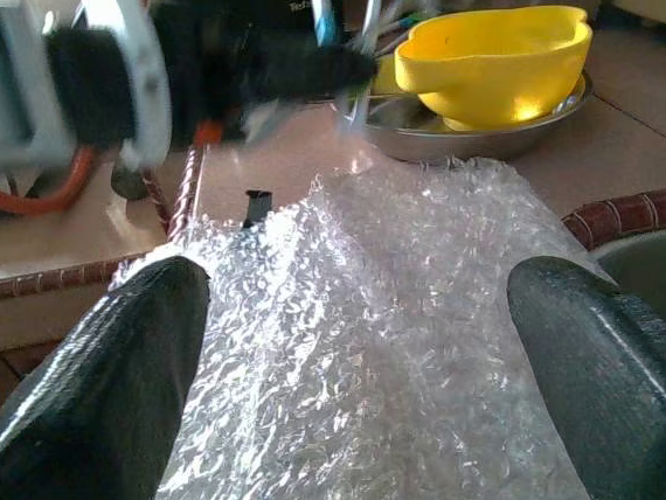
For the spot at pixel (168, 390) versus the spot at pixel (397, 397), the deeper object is the spot at pixel (397, 397).
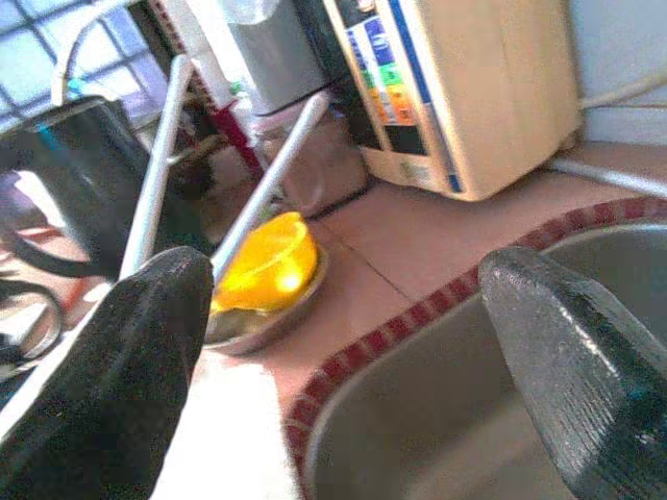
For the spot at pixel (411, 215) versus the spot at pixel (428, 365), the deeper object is the spot at pixel (411, 215).
